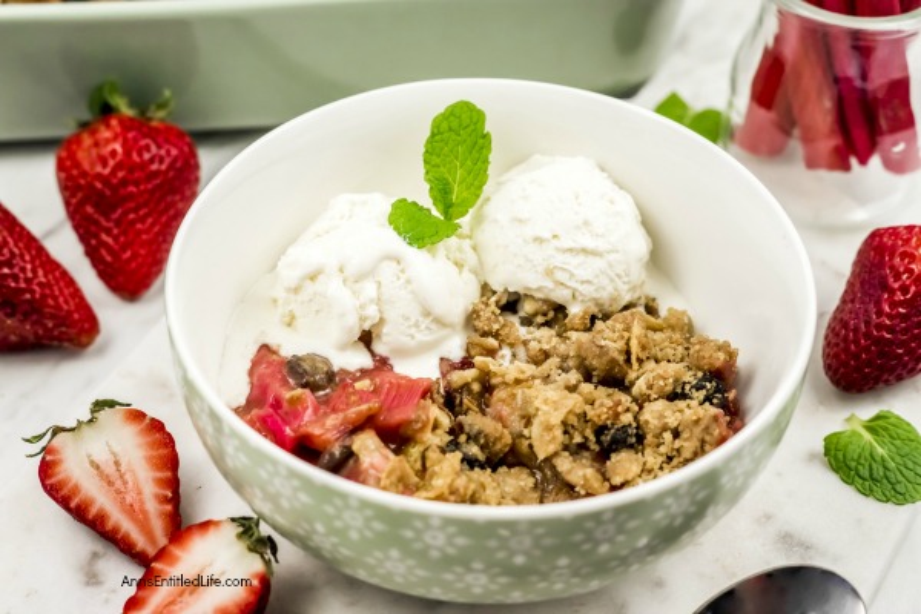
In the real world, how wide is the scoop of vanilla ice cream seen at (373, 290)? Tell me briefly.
The scoop of vanilla ice cream seen at (373, 290): about 0.04 m.
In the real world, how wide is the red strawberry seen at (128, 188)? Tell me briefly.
The red strawberry seen at (128, 188): about 0.04 m.
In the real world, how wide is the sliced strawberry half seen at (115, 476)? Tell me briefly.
The sliced strawberry half seen at (115, 476): about 0.03 m.
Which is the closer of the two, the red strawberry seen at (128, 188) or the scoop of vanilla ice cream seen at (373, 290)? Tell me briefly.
Pretty sure it's the scoop of vanilla ice cream.
